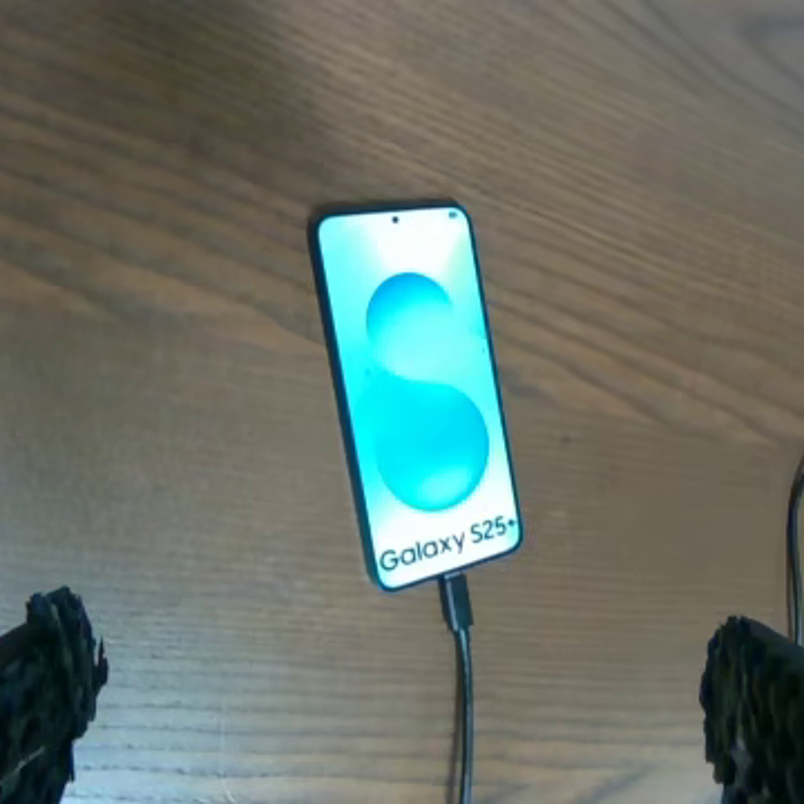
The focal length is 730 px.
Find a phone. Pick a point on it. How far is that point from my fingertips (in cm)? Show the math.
Where the fingertips would meet: pixel (394, 659), depth ≈ 9.5 cm
Phone: pixel (391, 249), depth ≈ 30.4 cm
Forward = object depth − fingertip depth = 30.4 − 9.5 = 20.9 cm
Right of the fingertips ≈ -0.3 cm
Down from the fingertips ≈ -9.8 cm
Straight-line distance = √(forward² + right² + down²) = √(20.9² + (-0.3)² + (-9.8)²) = 23.1 cm
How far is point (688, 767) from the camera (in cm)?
39.0
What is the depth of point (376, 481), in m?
0.298
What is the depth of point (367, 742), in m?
0.304
